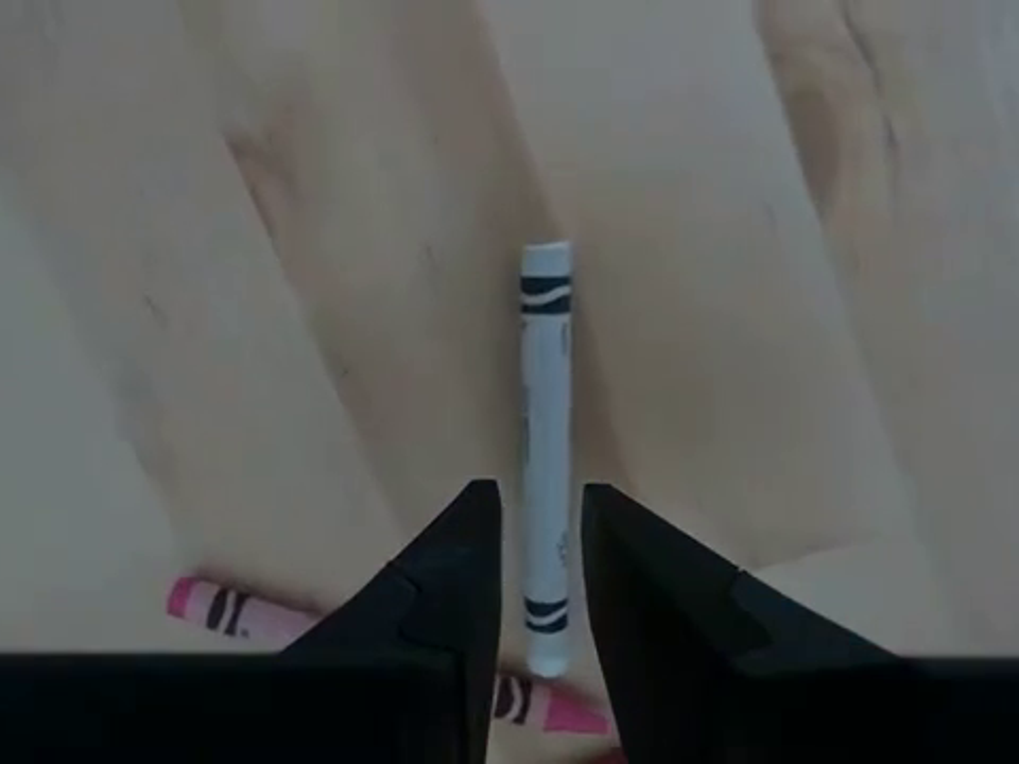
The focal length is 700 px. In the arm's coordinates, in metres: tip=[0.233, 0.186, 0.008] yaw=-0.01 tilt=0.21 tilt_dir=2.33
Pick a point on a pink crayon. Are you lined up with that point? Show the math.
Pink crayon: pixel (243, 618)
Where the gripper would land: (553, 463)
Error right in the picture ≈ -0.062 m
Error up in the picture ≈ -0.035 m
Picture right, in the arm's axes = (cos(yaw), sin(yaw)) = (cos(-0.01), sin(-0.01)) = (1.000, -0.010)
Picture up, in the arm's axes = (-sin(yaw), cos(yaw)) = (0.010, 1.000)
Move = error right × picture right + error up × picture up = -0.062 × (1.000, -0.010) + (-0.035) × (0.010, 1.000) = (-0.062, -0.034) m
Goal = tip + move = (0.233, 0.186) + (-0.062, -0.034) = (0.171, 0.152) m
Length of the move = √((-0.062)² + (-0.034)²) = 0.071 m
Lined up (within 0.02 m)? 0.071 ≥ 0.02, so no
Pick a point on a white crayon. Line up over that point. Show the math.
White crayon: pixel (542, 446)
Where the gripper would land: (553, 463)
Error right in the picture ≈ -0.002 m
Error up in the picture ≈ 0.004 m
Picture right, in the arm's axes = (cos(yaw), sin(yaw)) = (cos(-0.01), sin(-0.01)) = (1.000, -0.010)
Picture up, in the arm's axes = (-sin(yaw), cos(yaw)) = (0.010, 1.000)
Move = error right × picture right + error up × picture up = -0.002 × (1.000, -0.010) + 0.004 × (0.010, 1.000) = (-0.002, 0.004) m
Goal = tip + move = (0.233, 0.186) + (-0.002, 0.004) = (0.231, 0.190) m
Length of the move = √((-0.002)² + 0.004²) = 0.004 m
Already lined up (within 0.02 m)? 0.004 < 0.02, so yes
